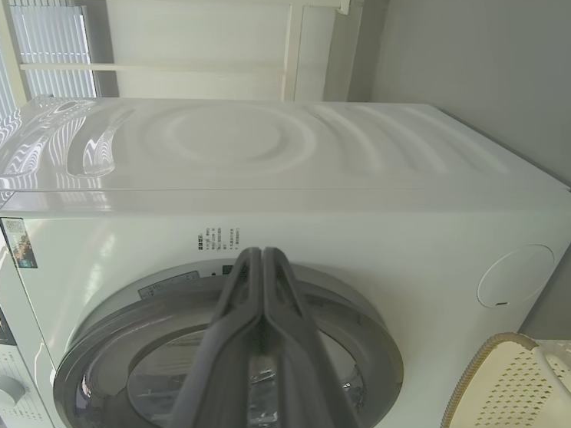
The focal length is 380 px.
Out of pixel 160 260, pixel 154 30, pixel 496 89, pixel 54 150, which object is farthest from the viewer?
pixel 154 30

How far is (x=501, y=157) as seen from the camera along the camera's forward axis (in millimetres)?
610

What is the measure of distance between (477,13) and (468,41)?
50 mm

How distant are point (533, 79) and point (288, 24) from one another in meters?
0.782

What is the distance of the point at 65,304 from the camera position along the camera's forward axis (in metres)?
0.430

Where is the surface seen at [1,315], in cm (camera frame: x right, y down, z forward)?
(-36.0, 12.9, 43.5)

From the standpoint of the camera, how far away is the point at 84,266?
1.328ft

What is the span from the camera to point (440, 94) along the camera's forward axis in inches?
34.07

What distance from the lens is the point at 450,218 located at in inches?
17.71

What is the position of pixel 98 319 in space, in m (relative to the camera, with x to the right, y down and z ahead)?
(-0.230, 0.129, 0.435)

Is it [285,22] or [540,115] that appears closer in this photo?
[540,115]

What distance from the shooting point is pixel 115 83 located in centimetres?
117.3

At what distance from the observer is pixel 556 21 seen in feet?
1.896

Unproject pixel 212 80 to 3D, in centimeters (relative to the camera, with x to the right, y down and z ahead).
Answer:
(-24.5, -44.1, 124.4)

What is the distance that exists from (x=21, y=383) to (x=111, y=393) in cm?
15.1

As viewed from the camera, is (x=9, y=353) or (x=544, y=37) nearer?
(x=9, y=353)

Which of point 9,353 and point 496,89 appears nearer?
point 9,353

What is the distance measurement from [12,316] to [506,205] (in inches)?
24.51

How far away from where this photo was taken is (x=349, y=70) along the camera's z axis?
46.47 inches

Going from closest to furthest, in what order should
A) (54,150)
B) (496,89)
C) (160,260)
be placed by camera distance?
(160,260), (54,150), (496,89)

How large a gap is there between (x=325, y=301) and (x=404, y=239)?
0.390 ft

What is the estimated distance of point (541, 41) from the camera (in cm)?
60.5

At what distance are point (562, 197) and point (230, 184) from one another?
42.6cm
